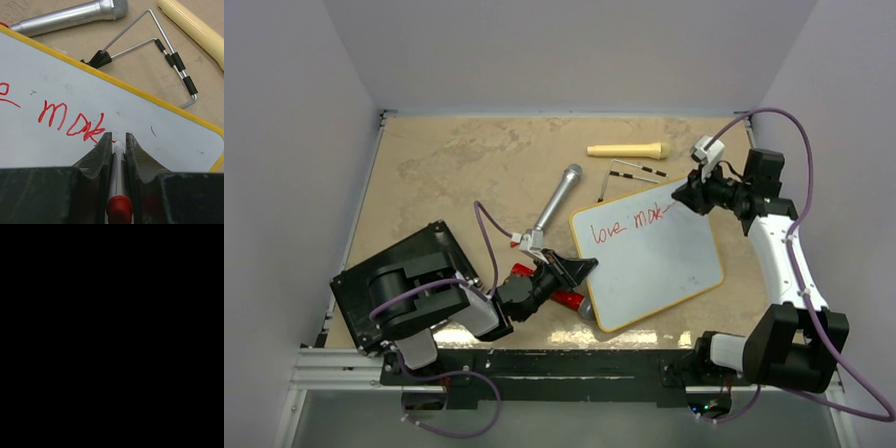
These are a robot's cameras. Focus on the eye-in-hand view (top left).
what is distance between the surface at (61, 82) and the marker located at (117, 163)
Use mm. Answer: about 118 mm
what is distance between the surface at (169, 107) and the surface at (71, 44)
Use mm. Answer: about 271 mm
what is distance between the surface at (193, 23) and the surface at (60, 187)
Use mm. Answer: about 391 mm
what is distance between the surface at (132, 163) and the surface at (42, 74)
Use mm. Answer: about 147 mm
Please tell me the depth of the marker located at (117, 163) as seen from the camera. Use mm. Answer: about 109 mm
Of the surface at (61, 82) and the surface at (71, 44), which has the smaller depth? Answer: the surface at (61, 82)
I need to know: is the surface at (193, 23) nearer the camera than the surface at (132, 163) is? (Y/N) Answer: N
